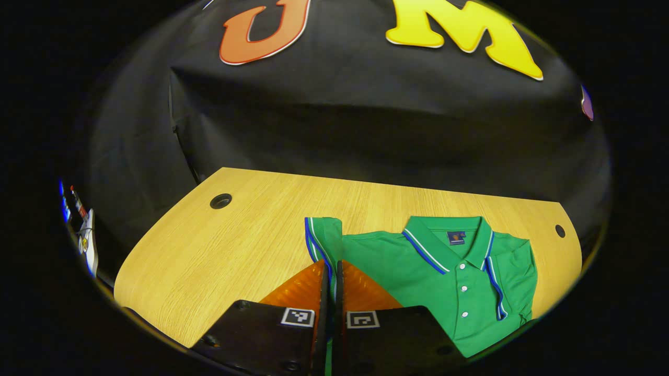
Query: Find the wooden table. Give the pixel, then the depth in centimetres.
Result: <219, 246>, 22 cm
